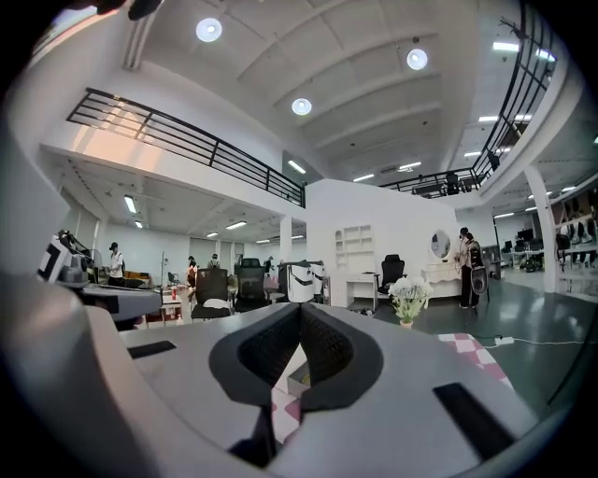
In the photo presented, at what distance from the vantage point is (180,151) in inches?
79.30

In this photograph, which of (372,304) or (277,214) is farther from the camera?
(277,214)

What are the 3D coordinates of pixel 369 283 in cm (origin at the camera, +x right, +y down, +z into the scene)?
(162.5, 115.6, 304.1)

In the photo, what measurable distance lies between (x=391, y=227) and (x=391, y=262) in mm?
809

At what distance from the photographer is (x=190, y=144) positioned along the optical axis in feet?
6.988

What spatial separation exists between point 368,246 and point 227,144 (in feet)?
13.022

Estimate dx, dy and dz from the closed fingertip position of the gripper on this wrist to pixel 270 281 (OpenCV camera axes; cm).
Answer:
(-62.8, 96.1, 280.9)

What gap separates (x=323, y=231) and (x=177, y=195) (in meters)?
3.855

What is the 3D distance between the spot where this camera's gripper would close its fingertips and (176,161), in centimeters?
299.6

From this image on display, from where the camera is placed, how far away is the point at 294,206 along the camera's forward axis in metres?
4.070

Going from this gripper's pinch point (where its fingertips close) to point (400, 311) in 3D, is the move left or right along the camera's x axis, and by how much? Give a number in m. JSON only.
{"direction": "right", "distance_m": 0.369}

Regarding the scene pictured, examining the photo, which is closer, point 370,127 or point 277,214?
point 277,214

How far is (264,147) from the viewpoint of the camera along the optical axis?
3.809 metres

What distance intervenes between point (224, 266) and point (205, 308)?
5076 mm

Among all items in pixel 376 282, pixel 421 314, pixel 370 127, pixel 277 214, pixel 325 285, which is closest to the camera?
pixel 421 314

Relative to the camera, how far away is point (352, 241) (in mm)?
3347

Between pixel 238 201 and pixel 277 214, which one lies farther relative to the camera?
pixel 277 214

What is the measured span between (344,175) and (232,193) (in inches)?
255.36

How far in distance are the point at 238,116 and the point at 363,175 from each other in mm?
6487

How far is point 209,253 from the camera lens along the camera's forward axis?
19.684 feet

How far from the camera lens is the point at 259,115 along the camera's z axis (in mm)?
3369

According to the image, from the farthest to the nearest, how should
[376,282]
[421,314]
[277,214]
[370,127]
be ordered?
1. [370,127]
2. [277,214]
3. [376,282]
4. [421,314]

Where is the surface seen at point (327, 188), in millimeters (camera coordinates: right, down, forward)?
(810, -1370, 4066)

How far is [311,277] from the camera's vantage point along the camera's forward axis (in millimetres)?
3044

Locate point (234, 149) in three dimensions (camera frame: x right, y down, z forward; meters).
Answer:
(-1.522, -1.945, 2.820)

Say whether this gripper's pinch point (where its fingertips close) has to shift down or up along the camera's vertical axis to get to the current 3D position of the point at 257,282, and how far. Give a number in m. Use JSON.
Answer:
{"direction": "down", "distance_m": 0.781}

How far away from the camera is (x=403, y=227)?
108.98 inches
